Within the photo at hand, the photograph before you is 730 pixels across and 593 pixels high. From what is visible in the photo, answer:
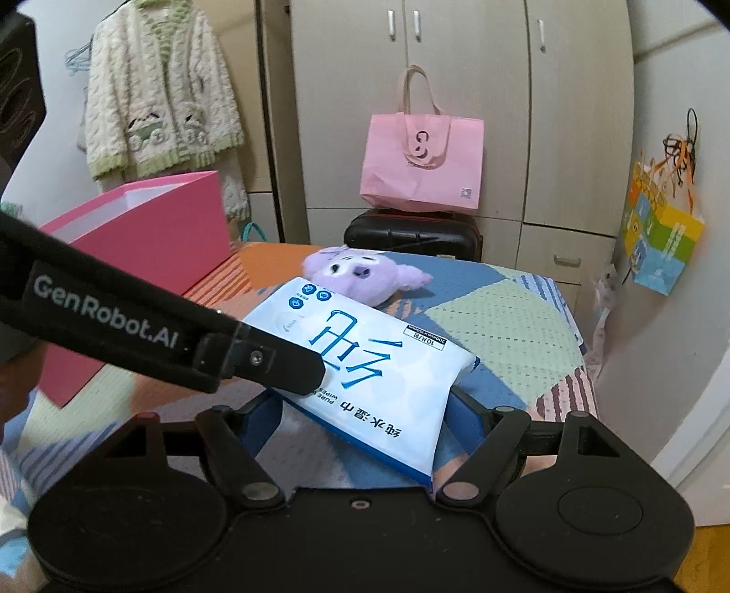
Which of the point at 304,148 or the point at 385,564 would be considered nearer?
the point at 385,564

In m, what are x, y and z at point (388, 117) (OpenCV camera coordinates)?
(0.081, -0.546, 0.818)

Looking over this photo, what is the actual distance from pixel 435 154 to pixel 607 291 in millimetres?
676

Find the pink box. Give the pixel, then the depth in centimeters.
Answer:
(151, 227), 26.8 centimeters

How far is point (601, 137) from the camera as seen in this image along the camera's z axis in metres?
0.698

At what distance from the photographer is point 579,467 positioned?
0.180 feet

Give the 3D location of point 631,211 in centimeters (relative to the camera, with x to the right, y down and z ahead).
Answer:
(65.6, -25.3, 59.5)

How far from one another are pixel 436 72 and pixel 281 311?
0.933m

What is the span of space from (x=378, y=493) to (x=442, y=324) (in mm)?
223

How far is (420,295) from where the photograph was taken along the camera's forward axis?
30.6cm

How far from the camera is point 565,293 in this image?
3.286 feet

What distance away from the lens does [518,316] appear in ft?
0.902

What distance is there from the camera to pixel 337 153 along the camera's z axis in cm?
96.4

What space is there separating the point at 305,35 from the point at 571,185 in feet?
3.028

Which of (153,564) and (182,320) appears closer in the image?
(153,564)

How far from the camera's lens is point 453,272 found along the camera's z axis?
34.5 centimetres

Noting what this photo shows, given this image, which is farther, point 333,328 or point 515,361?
point 515,361

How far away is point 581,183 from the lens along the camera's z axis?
2.626 ft
